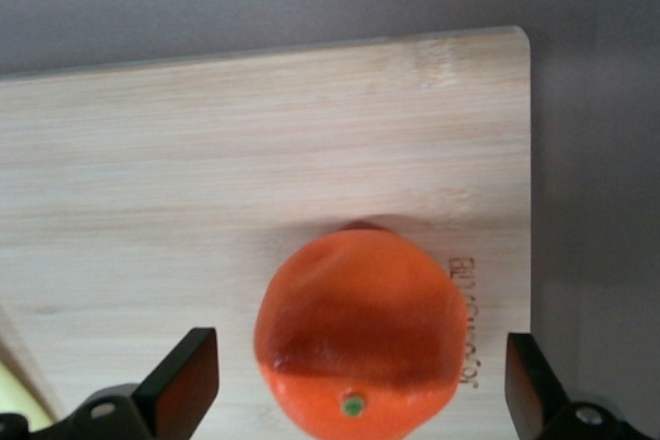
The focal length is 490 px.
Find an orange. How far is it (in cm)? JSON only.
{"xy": [359, 350], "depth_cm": 14.7}
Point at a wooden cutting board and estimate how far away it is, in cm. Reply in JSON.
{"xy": [238, 156], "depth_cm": 18.8}
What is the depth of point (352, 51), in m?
0.168
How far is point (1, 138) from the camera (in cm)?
19.6
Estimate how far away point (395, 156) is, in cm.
18.1
